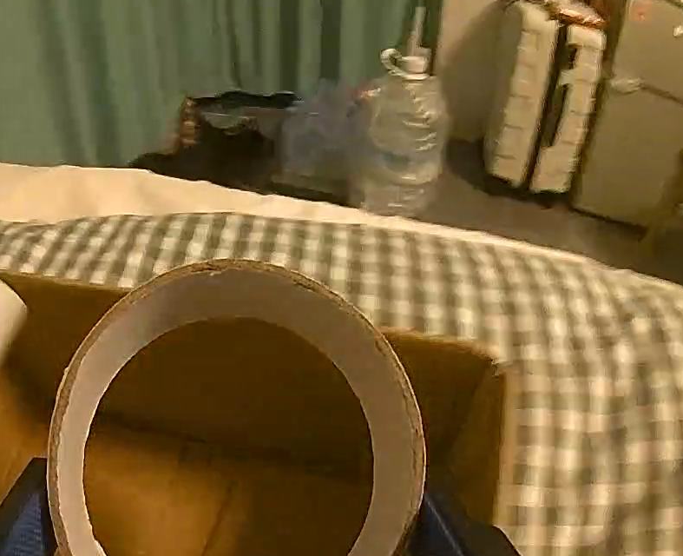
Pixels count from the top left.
sensor-to-spot at 295,7 distance:
192cm
nearest to cam (the spot at 234,43|the spot at 187,459):
the spot at 187,459
camera depth of the spot at 439,348:
17cm
the spot at 172,104 depth estimate:
176cm
the spot at 246,37 depth:
201cm
spatial distance the spot at 172,104 to the spot at 234,43:
47cm
measured depth of the spot at 391,426:
11cm
real distance the spot at 295,7 to the spot at 246,37:
25cm
